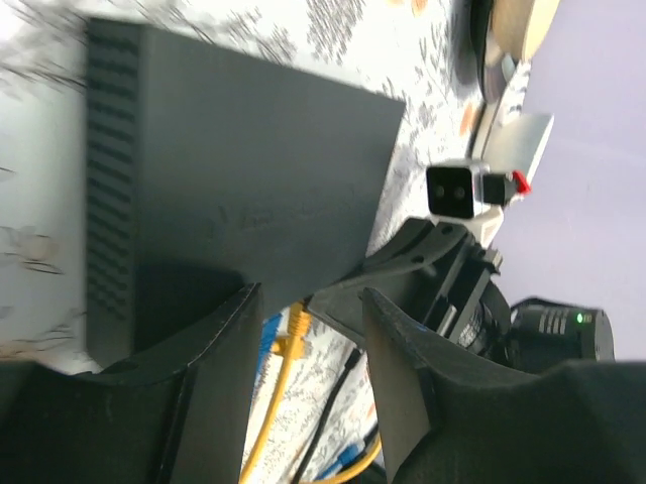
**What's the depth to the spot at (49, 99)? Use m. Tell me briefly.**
Roughly 0.094 m from the viewpoint.

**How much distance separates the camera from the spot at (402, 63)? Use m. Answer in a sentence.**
The depth is 0.250 m.

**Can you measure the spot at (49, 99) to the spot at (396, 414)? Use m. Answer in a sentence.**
That's roughly 0.109 m.

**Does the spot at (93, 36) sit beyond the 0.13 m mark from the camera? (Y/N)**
N

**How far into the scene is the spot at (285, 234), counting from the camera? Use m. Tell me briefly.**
Looks like 0.162 m.

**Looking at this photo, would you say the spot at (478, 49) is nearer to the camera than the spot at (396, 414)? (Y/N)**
N

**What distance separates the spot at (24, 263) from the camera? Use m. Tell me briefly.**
0.103 m.

